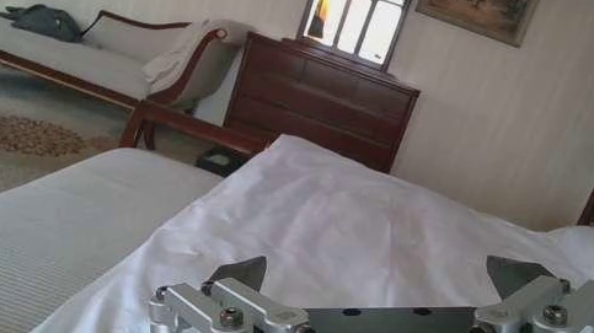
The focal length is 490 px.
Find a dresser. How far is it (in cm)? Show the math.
Location: (319, 101)
Opposite edges: (238, 76), (406, 126)
Size in pixels = √((406 − 238)² + (126 − 76)²) = 175 px
Real size ≈ 115.7 cm
Distance = focal length × real size ÷ size in pixels = 490 × 115.7 ÷ 175 = 324.0 cm
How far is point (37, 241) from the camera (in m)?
0.957
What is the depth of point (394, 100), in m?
3.176
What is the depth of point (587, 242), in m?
1.605
